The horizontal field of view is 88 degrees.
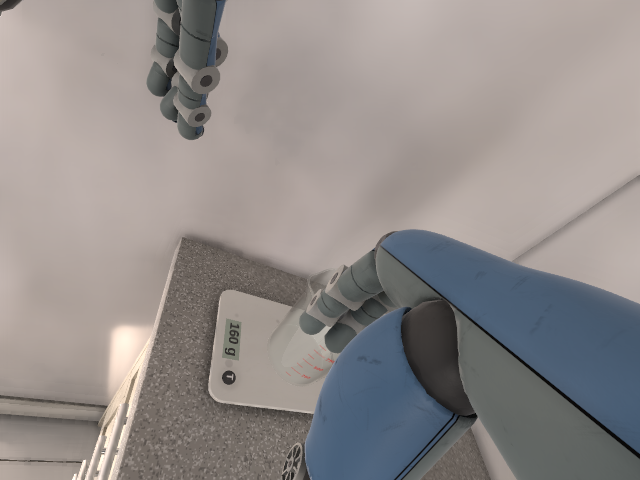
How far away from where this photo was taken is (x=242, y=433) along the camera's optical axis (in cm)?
41.1

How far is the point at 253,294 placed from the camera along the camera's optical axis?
0.564 m

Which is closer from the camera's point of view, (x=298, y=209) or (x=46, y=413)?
(x=298, y=209)

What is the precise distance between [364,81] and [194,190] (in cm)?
29.1

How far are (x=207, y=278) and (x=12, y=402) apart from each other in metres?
0.857

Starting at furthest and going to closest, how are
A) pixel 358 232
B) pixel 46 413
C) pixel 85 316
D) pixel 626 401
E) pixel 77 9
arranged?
pixel 46 413 → pixel 85 316 → pixel 358 232 → pixel 77 9 → pixel 626 401

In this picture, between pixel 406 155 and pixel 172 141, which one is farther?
pixel 406 155

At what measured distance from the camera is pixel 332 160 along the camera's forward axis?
1.622 feet

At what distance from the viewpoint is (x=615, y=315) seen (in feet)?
0.246

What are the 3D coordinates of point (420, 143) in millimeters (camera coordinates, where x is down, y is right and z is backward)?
(-143, 149, -490)

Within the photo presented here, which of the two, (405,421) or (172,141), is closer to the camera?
(405,421)

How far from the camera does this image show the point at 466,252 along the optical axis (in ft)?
0.421

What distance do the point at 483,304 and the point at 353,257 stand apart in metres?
0.557

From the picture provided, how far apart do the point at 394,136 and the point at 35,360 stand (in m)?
0.958

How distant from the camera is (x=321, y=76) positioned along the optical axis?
409 millimetres

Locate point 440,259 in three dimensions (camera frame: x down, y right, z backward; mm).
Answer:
(8, 48, -132)

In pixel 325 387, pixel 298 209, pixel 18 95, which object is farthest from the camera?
pixel 298 209

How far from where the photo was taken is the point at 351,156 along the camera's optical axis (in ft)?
1.618

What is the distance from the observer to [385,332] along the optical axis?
0.383ft

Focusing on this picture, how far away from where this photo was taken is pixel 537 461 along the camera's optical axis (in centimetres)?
7.0

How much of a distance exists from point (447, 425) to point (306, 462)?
0.058 meters

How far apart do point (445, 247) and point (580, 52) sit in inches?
18.30

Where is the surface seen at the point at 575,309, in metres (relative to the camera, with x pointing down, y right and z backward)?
(0.017, 0.061, -0.080)
